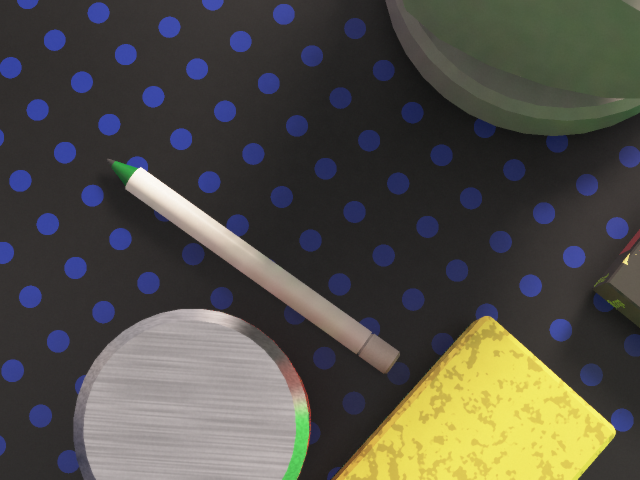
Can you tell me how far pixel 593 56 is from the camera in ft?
1.36

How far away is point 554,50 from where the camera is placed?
424mm

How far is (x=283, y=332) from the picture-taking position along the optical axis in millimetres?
490

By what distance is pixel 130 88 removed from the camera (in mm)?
503

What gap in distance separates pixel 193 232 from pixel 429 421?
0.12 m

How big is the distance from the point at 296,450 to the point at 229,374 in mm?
31

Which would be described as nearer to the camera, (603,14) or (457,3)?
(603,14)

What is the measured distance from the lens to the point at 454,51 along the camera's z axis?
47.0 centimetres

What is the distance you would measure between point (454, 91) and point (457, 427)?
0.437ft

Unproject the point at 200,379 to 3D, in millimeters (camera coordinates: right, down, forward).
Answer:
(-37, 43, 378)

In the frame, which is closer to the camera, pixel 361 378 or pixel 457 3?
pixel 457 3

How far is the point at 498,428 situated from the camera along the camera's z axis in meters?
0.45

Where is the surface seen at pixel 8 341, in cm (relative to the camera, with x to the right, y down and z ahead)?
(-12.6, 4.1, 48.9)

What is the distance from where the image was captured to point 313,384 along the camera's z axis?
487 mm

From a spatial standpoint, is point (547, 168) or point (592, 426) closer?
point (592, 426)

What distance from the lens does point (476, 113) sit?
49.2 centimetres

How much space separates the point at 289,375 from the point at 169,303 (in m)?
0.12
